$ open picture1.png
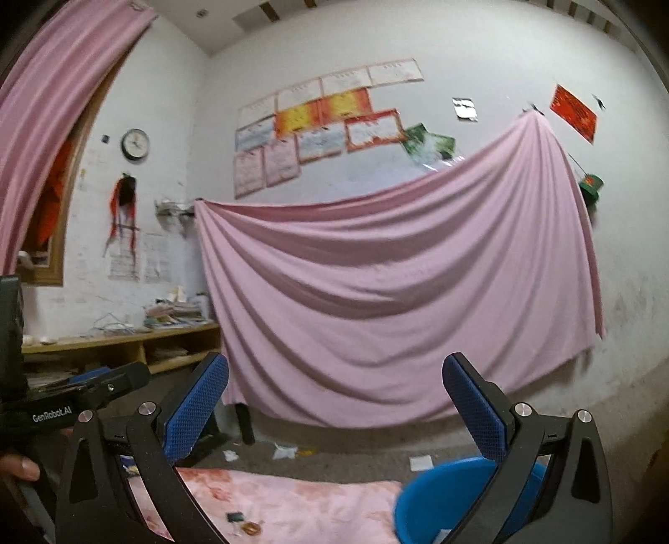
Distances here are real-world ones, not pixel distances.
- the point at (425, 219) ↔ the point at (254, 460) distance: 135.2 centimetres
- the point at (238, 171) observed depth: 130.2 centimetres
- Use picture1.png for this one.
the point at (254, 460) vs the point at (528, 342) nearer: the point at (528, 342)
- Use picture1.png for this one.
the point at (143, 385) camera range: 13.3 centimetres
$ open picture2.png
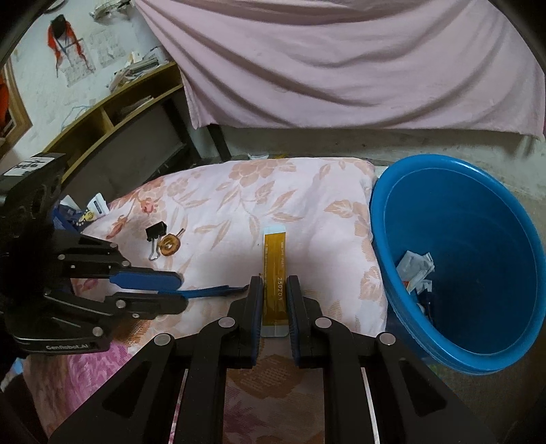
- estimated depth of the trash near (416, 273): 31.8 centimetres
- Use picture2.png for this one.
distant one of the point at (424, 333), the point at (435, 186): the point at (435, 186)
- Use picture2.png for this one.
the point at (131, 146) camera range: 96.2 centimetres
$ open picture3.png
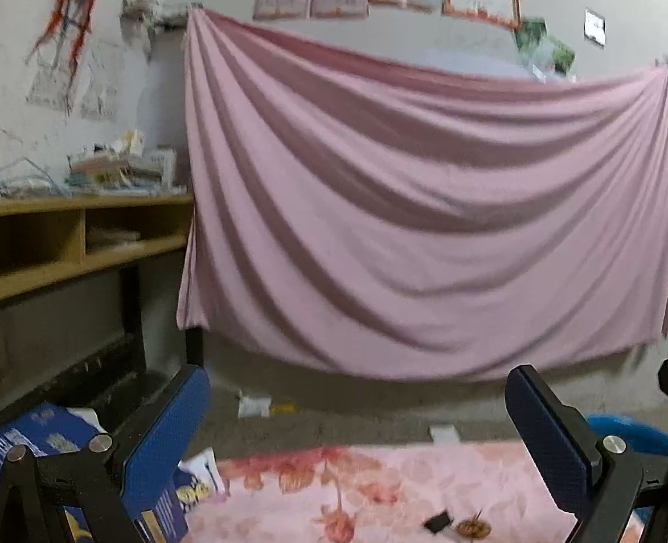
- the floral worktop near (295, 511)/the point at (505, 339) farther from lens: the point at (505, 339)
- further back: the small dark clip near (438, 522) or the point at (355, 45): the point at (355, 45)
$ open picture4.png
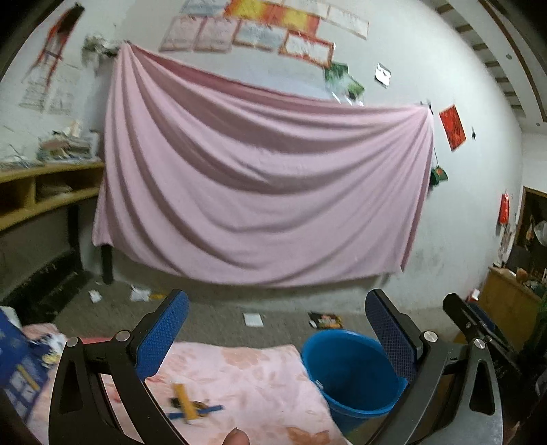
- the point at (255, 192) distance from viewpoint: 95.2 centimetres
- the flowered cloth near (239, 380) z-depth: 25.8 centimetres
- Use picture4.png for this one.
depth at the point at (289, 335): 103.4 centimetres
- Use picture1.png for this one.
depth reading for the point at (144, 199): 109.7 centimetres
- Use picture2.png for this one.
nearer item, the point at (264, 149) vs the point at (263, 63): the point at (263, 63)
